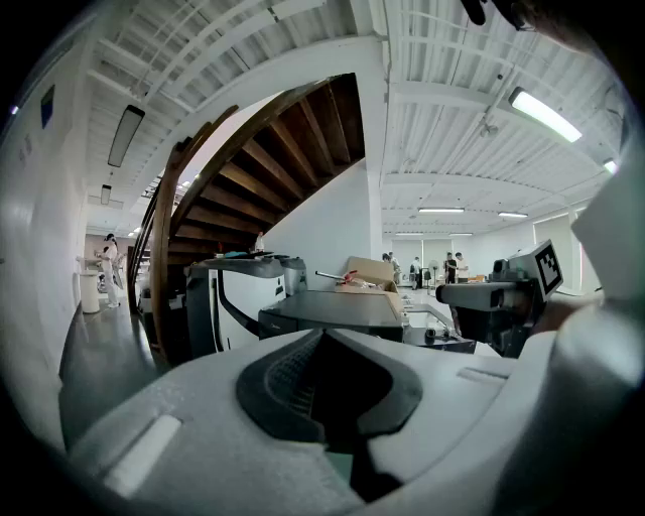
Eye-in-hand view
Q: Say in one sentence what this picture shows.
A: The picture shows a fisheye view of a white-walled workspace with a wooden staircase, assorted equipment, a cardboard box and a few people in the distance.
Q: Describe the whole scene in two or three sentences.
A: A wide fisheye view shows a bright white indoor space with a ribbed ceiling and strip lights, and a dark wooden staircase rising on the left. In the foreground is a pale device with a black part in its middle, with dark equipment and an open cardboard box behind it. Several people stand in the background, some on the right side of the room and one at the far left.
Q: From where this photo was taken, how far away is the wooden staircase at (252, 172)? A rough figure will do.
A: 139 cm.
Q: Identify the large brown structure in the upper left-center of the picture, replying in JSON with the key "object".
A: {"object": "wooden staircase"}
